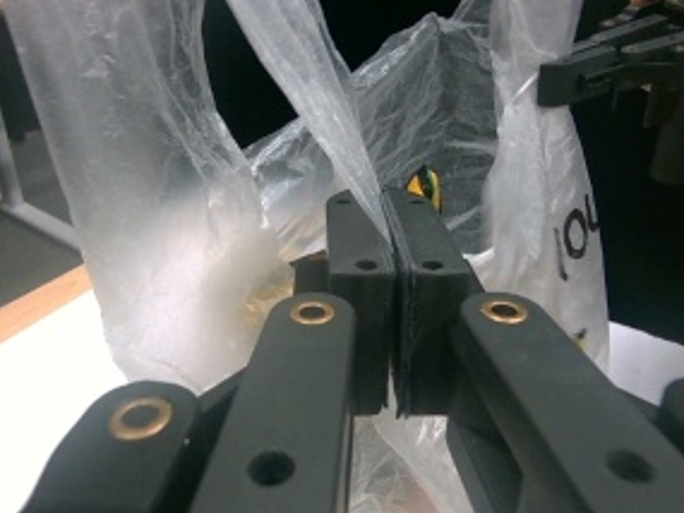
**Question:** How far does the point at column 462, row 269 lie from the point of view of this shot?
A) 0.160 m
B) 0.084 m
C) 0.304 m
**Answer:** B)

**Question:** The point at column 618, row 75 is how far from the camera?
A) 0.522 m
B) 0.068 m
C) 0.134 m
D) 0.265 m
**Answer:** D)

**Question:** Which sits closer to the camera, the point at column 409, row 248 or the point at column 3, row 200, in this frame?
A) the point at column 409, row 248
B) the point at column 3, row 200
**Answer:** A)

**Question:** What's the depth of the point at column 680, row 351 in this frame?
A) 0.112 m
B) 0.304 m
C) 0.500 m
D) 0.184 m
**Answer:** C)

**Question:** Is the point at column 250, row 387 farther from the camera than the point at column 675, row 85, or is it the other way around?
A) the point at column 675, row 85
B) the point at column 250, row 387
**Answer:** A)

